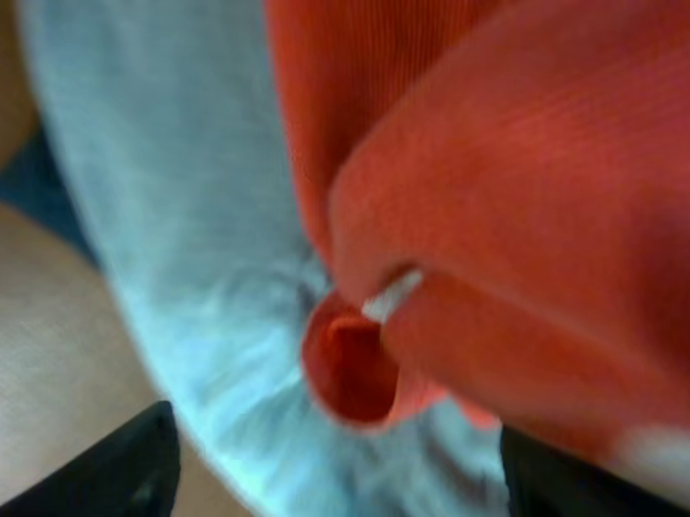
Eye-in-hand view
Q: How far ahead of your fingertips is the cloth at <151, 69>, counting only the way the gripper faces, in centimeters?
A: 3
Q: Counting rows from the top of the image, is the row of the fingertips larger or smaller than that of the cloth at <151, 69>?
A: larger
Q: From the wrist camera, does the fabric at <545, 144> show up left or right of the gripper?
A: right
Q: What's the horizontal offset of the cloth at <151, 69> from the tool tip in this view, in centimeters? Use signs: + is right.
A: -4
